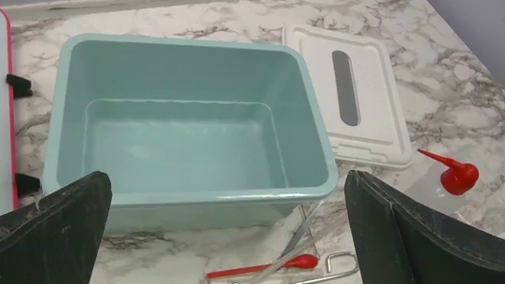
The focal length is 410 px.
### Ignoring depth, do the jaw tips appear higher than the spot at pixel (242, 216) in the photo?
Yes.

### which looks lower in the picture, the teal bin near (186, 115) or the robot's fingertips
The robot's fingertips.

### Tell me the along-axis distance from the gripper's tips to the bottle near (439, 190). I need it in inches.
7.2 inches.

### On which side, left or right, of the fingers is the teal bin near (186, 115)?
Left.

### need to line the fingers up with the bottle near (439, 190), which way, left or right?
Right.

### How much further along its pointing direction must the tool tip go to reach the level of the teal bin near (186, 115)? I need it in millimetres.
312 millimetres.

